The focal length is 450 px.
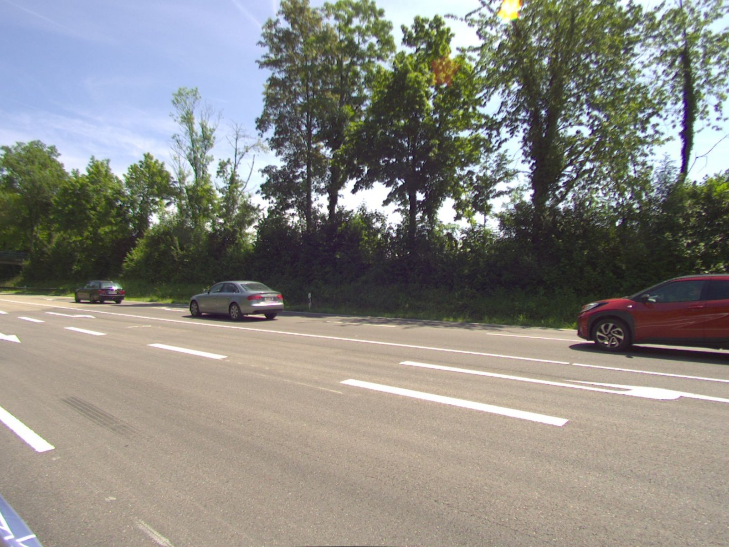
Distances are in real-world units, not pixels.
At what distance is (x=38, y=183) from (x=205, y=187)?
3696cm

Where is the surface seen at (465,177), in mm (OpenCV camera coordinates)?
(5277, -4887, 23879)

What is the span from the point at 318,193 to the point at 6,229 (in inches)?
2570

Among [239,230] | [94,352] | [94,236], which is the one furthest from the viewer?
[94,236]

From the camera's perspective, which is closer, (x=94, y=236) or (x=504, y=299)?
(x=504, y=299)

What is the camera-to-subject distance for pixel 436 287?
23203 mm

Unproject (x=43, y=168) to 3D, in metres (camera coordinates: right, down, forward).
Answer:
(-47.42, -14.98, 65.50)

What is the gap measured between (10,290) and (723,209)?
7615 centimetres

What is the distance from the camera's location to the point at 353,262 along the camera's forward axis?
90.6 feet

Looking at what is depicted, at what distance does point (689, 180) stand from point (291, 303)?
1689 centimetres

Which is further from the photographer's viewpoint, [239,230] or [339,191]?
[239,230]

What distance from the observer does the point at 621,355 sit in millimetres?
8741

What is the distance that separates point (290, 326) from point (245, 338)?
360cm

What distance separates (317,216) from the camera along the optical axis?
3136 cm

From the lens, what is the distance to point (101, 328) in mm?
14542

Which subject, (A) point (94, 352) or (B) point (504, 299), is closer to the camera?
(A) point (94, 352)

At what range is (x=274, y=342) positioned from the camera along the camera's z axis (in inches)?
423

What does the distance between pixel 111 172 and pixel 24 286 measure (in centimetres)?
2832

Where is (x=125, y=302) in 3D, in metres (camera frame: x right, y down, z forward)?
(-14.57, 1.72, 27.31)

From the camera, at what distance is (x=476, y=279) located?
21887 millimetres

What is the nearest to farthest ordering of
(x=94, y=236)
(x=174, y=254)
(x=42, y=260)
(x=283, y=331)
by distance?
(x=283, y=331)
(x=174, y=254)
(x=94, y=236)
(x=42, y=260)

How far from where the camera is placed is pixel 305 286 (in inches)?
1138

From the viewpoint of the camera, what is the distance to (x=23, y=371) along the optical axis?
7.49m
